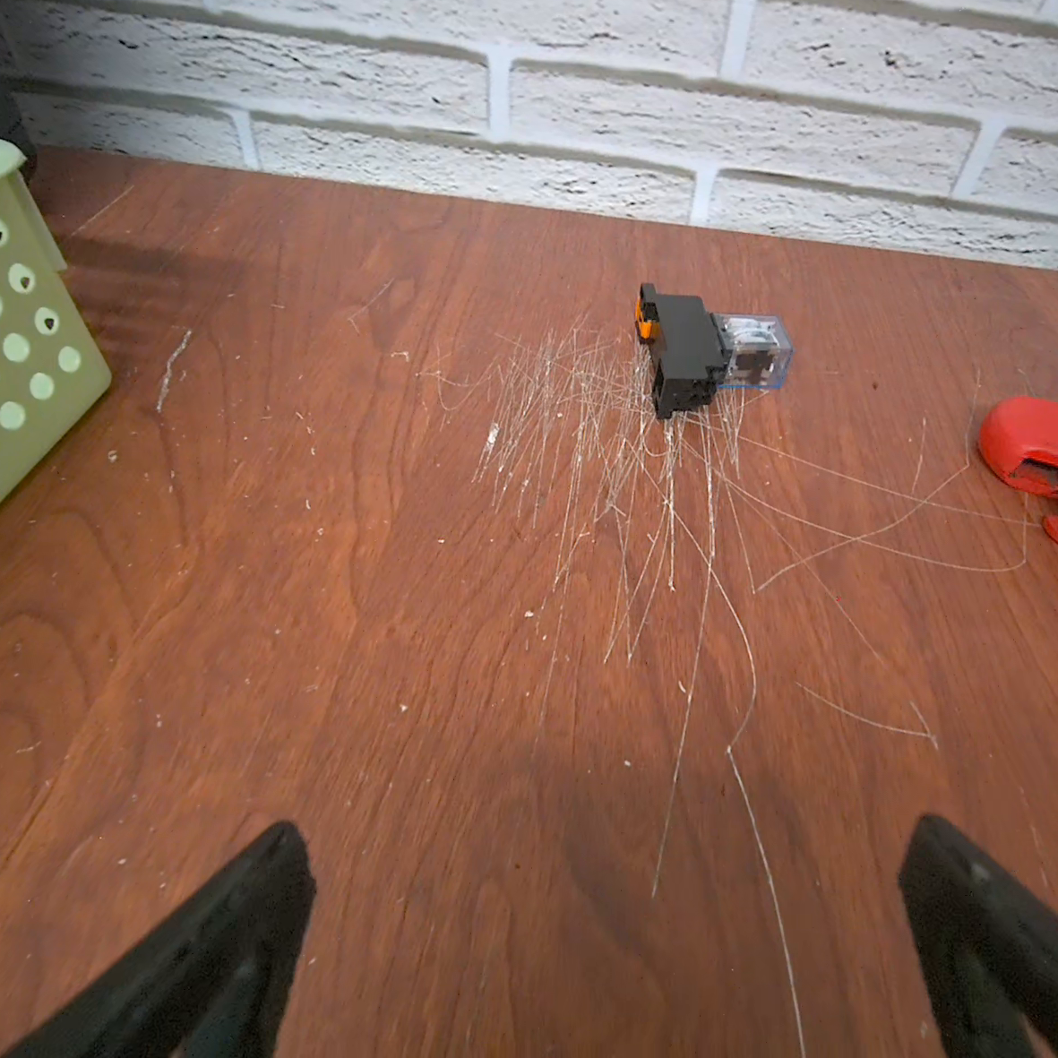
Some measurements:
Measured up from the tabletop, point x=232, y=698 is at 0.0 centimeters.
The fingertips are 6.8 centimeters off the tabletop.
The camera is 17.3 centimeters above the tabletop.
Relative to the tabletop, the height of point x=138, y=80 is 2.8 centimeters.
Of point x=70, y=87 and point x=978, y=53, point x=70, y=87 is lower.
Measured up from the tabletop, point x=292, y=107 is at 2.4 centimeters.
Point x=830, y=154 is 3.2 centimeters above the tabletop.
